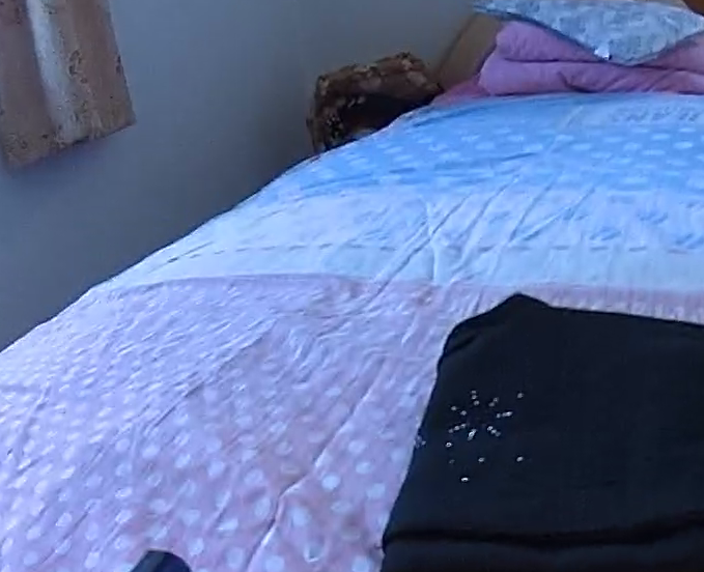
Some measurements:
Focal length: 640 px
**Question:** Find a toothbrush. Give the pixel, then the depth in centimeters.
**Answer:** I can't answer that: there isn't a toothbrush in the photo.

**Question:** Point to the small beaded star, then give the depth in centimeters.
**Answer:** [479, 423], 28.7 cm

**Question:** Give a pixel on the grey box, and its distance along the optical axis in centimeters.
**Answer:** I can't tell, because I don't see any grey box.

